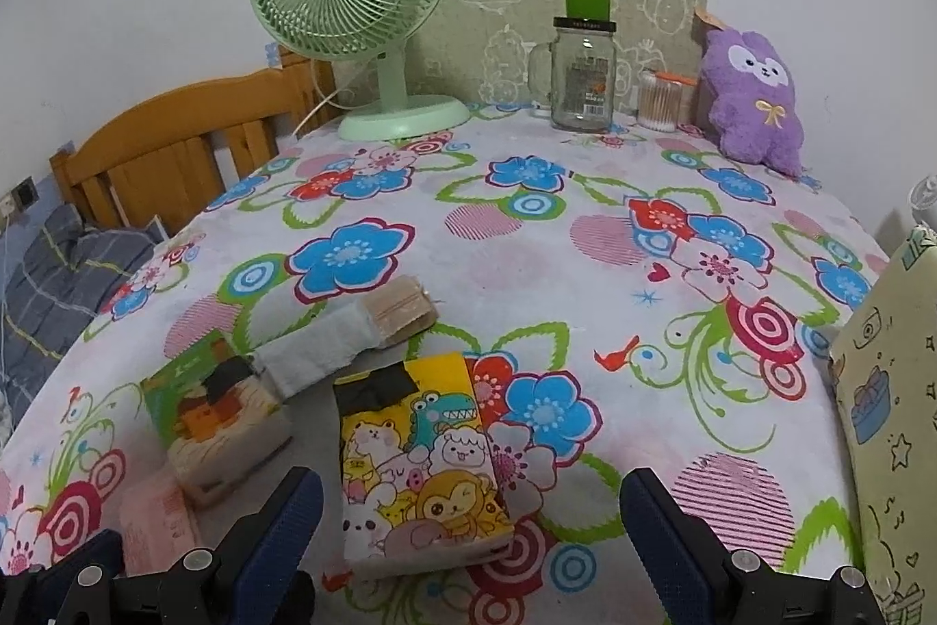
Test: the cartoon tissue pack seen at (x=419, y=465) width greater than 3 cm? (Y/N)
Y
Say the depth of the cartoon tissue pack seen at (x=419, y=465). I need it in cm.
12.6 cm
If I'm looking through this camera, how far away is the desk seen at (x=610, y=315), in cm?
20.5 cm
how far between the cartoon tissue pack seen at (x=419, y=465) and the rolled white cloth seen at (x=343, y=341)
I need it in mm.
77 mm
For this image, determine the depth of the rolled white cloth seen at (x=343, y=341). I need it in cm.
17.8 cm
